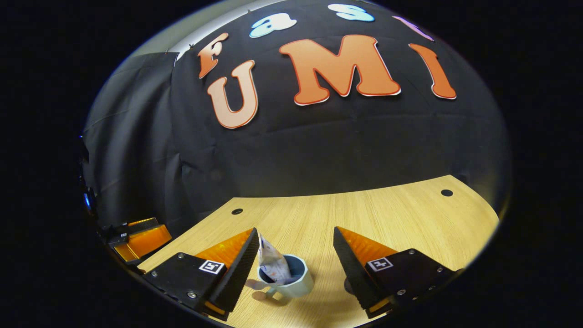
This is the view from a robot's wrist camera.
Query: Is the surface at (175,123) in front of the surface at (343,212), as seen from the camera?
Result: no
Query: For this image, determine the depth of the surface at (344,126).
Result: By my estimate, the surface at (344,126) is 16.9 inches from the camera.
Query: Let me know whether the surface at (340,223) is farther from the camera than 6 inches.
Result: yes
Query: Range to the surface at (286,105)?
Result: The surface at (286,105) appears at a camera distance of 18.2 inches.
